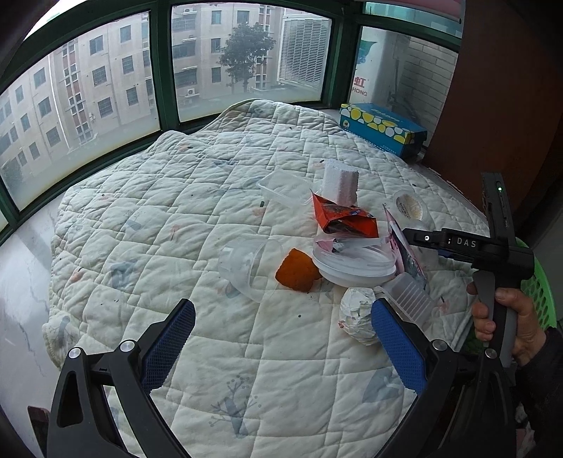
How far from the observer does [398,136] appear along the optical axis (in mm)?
435

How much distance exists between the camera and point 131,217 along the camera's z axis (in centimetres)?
29.3

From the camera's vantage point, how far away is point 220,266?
25.2cm

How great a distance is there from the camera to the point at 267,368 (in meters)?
0.181

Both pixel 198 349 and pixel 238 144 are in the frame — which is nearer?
pixel 198 349

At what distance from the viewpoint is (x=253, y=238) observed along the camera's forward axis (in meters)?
0.283

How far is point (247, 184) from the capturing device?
14.16 inches

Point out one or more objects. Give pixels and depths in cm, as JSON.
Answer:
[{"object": "crumpled paper ball", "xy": [356, 313], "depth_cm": 17.3}]

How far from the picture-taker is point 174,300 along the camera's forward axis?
8.53 inches

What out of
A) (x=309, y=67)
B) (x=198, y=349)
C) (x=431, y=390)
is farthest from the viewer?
(x=309, y=67)

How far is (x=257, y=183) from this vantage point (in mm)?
361

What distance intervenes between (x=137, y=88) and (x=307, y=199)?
0.530 meters

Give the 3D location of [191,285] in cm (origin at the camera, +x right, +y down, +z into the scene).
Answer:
(-10.3, 5.3, 23.1)

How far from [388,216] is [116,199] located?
45.3cm

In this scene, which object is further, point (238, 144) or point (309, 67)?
point (309, 67)

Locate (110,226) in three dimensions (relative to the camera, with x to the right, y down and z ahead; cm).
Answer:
(-28.3, -2.2, 27.8)

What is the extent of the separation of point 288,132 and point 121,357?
561mm

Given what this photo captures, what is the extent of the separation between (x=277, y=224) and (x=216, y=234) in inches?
3.36
